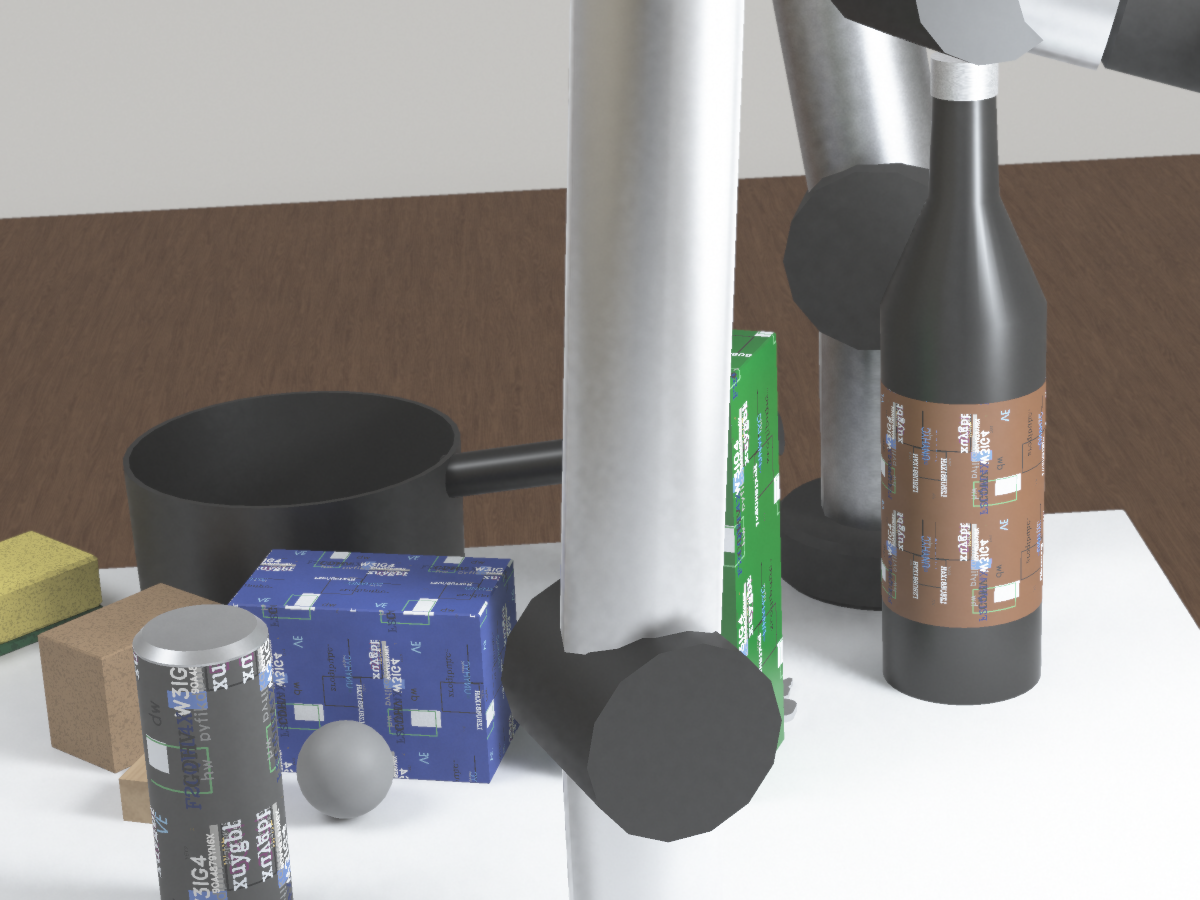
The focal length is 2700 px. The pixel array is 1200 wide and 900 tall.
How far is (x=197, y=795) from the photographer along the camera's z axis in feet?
3.468

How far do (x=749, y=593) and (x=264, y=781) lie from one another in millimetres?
233

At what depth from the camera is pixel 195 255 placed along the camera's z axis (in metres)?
5.501

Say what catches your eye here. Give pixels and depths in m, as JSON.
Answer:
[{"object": "bottle", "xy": [962, 423], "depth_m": 1.222}, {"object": "ball", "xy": [345, 769], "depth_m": 1.167}]

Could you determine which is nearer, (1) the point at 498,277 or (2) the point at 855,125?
(2) the point at 855,125

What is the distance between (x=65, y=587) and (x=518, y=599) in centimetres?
23.3

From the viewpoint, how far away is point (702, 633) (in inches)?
36.98

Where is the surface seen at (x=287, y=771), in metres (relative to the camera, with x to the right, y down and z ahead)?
(-0.143, 0.147, 1.234)

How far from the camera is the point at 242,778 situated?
105.9 centimetres

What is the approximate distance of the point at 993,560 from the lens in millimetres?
1246

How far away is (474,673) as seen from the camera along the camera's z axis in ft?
3.928

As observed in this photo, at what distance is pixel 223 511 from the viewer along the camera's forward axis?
4.235ft

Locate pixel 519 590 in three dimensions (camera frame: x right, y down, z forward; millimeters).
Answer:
(-42, 74, 1421)

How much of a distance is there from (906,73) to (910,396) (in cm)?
17.9

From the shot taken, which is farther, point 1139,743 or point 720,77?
point 1139,743

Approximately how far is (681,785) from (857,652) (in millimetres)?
404

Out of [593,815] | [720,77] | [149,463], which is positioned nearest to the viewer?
[720,77]

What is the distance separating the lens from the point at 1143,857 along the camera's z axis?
1129 millimetres
